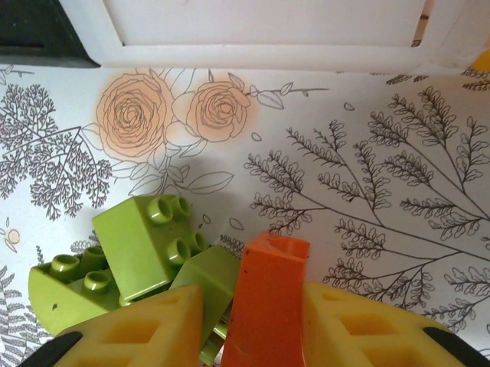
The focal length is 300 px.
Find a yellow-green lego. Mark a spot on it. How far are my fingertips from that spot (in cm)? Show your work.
Where the fingertips would meet: pixel (251, 297), depth ≈ 9.3 cm
Yellow-green lego: pixel (147, 237), depth ≈ 9.9 cm
Ahead = object depth - fingertip depth = 9.9 - 9.3 = 0.6 cm
Right of the fingertips ≈ -3.4 cm
Down from the fingertips ≈ -1.8 cm
Total distance = √(ahead² + right² + down²) = √(0.6² + (-3.4)² + (-1.8)²) = 3.9 cm
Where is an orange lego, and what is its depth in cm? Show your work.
Pixel: (264, 328)
Opposite edges: (233, 299), (301, 302)
Size in pixels = √((301 - 233)² + (302 - 299)²) = 68 px
Real size ≈ 2.0 cm
Depth = focal length × real size / size in pixels = 300 × 2.0 / 68 = 8.8 cm
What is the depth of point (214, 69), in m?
0.127
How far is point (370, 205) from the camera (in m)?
0.112
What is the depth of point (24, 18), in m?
0.101
